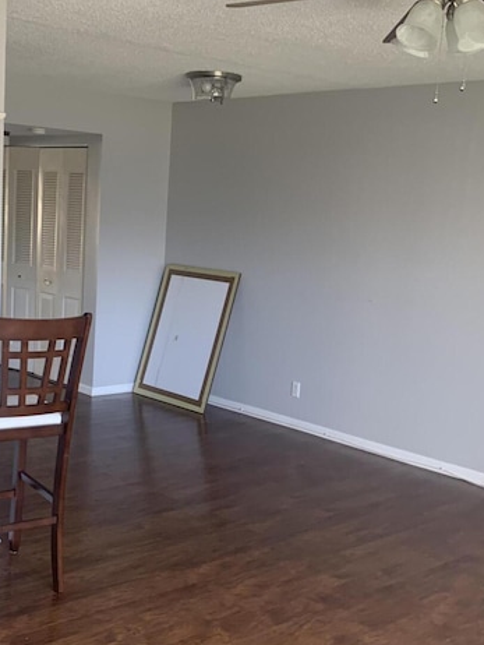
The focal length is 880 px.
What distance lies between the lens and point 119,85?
6.24 meters

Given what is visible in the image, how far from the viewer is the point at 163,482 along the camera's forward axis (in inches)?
196

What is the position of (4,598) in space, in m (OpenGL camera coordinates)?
(-0.94, -1.10, -3.40)

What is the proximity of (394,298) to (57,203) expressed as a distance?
9.86 ft

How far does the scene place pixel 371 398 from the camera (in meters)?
5.96

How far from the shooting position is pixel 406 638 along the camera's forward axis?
10.9 ft

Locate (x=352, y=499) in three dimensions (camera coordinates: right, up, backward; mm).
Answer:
(617, -994, -4941)

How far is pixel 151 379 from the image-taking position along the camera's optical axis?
23.5 ft

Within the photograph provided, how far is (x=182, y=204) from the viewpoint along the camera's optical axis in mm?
7191

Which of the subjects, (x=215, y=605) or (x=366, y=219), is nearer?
(x=215, y=605)

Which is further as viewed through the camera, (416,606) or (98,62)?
(98,62)

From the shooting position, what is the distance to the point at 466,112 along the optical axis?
17.8 ft

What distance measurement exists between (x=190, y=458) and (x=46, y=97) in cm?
282

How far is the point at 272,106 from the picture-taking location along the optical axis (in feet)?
21.3

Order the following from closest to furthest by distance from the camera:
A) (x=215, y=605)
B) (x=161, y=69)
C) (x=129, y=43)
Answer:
(x=215, y=605) → (x=129, y=43) → (x=161, y=69)

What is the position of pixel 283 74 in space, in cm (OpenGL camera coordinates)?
(25, 152, -547)

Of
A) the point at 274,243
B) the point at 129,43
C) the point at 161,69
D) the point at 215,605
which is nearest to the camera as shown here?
the point at 215,605

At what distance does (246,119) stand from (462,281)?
220cm

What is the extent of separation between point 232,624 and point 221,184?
165 inches

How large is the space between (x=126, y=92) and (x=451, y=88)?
245 centimetres

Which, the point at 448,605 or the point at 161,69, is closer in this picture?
the point at 448,605

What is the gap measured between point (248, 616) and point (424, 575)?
37.3 inches

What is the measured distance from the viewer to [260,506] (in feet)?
15.5
